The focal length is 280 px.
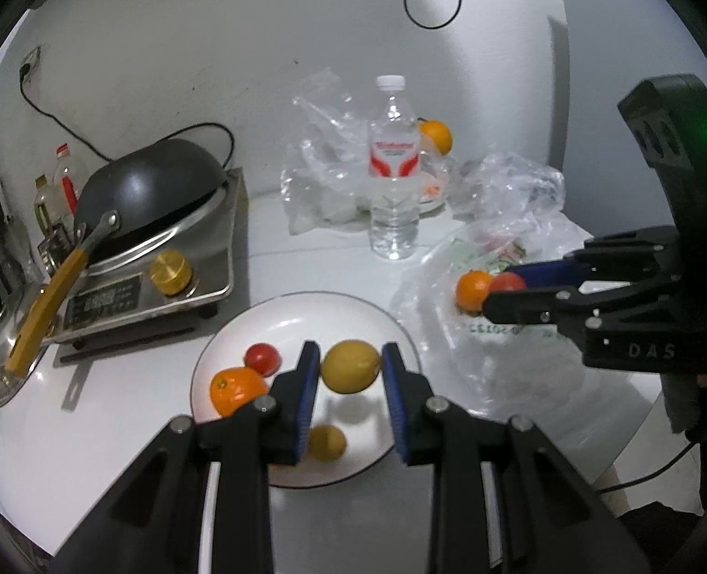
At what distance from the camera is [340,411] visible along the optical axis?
0.196 metres

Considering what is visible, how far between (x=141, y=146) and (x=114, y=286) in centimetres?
44.3

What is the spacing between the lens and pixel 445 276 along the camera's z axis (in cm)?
28.6

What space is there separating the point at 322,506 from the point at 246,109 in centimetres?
65.9

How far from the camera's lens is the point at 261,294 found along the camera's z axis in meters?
0.320

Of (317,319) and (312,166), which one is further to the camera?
(312,166)

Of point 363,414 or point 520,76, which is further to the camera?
point 520,76

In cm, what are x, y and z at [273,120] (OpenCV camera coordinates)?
(-17.3, -36.1, 51.8)

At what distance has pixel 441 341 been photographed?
0.243 metres

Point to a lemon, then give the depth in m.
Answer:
[351, 367], 0.113 m

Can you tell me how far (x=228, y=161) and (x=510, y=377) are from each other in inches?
24.78

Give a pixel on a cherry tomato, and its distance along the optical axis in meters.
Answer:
(262, 357), 0.212 meters

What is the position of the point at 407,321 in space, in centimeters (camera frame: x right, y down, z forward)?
(5.1, 3.3, 26.0)

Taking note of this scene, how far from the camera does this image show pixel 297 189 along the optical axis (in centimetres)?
38.7

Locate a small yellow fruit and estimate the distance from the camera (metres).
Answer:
[326, 441], 0.156 metres

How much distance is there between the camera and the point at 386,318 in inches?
9.27

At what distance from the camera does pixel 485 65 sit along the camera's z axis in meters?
0.524

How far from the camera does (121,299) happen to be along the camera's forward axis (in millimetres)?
213

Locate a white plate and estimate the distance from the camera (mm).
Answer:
[277,320], 255 mm

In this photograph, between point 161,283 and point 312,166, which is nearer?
point 161,283

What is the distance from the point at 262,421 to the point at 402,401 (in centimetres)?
4.3
